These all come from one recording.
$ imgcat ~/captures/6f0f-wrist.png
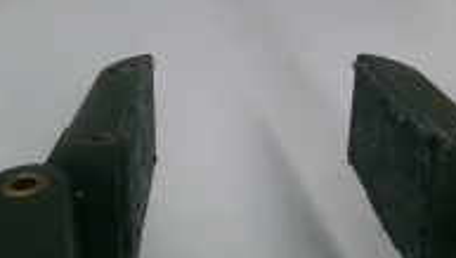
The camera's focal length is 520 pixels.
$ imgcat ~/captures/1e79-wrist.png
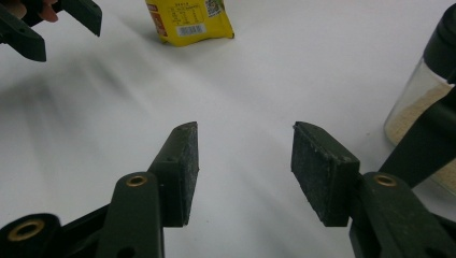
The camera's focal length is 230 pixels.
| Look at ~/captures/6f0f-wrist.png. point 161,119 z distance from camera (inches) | 6.9 |
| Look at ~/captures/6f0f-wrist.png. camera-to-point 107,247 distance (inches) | 3.1 |
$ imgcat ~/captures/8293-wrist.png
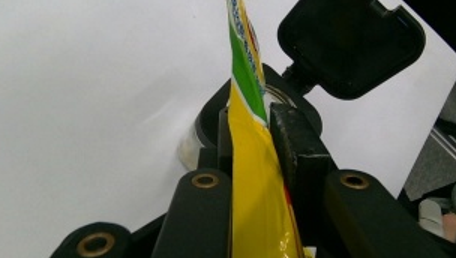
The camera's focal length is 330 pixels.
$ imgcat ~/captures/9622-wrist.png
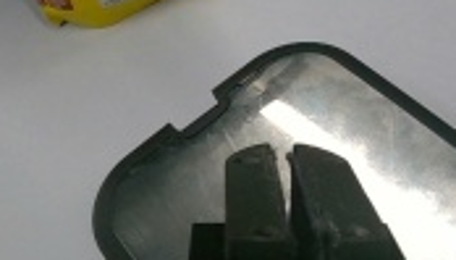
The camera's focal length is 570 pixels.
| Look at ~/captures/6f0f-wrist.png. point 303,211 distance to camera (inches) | 6.0 |
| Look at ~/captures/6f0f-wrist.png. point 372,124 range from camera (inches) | 3.6 |
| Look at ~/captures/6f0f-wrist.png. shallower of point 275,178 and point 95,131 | point 95,131 |
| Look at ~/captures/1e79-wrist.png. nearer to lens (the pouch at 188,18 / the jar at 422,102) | jar |
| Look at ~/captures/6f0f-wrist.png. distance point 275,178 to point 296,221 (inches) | 0.6 |
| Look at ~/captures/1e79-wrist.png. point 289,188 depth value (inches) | 6.2 |
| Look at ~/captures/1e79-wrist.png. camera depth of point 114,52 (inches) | 12.0 |
